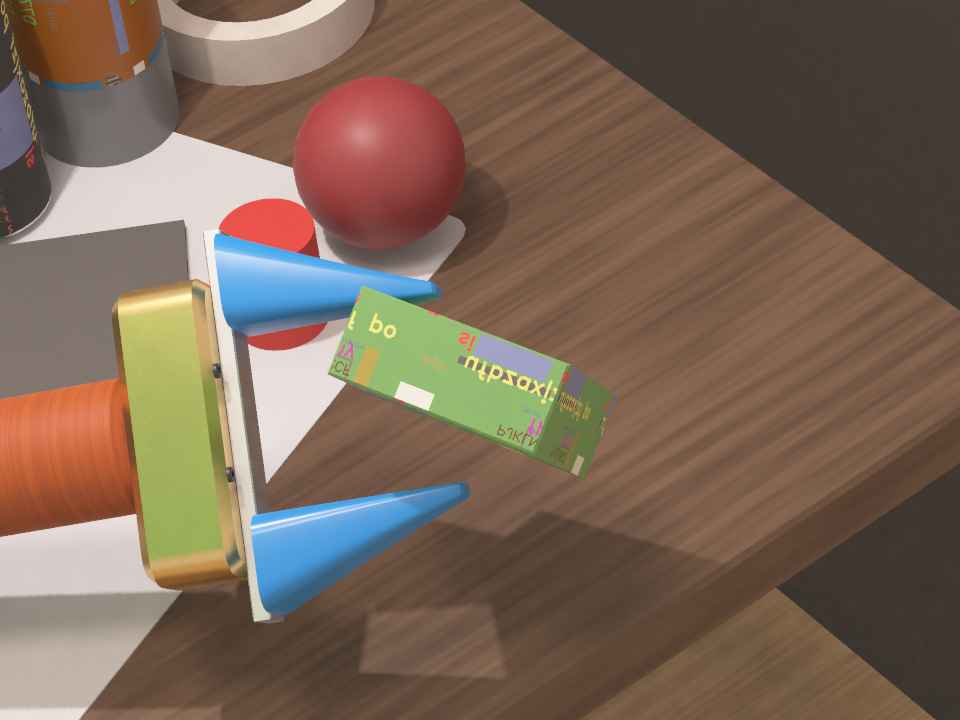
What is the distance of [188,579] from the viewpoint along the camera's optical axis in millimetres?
967

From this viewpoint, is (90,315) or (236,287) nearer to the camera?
(236,287)

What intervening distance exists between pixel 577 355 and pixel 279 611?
0.203m

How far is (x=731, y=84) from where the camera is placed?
5.218 ft

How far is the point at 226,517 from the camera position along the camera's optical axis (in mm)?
963

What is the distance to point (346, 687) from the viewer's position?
3.352 feet

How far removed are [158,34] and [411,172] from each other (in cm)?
14.4

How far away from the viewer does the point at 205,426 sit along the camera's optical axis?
966 millimetres

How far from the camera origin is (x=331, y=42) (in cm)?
126.3

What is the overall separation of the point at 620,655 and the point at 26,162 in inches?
12.89

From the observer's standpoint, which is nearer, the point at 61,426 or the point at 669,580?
the point at 61,426

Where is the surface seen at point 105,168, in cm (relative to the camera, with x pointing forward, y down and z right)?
(123.0, -7.8, -15.3)

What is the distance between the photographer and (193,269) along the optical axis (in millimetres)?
1181

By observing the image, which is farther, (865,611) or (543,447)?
(865,611)

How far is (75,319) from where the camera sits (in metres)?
1.160

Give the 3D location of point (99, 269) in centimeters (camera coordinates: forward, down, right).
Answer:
(117.9, -3.5, -14.9)

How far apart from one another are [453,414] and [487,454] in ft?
0.562
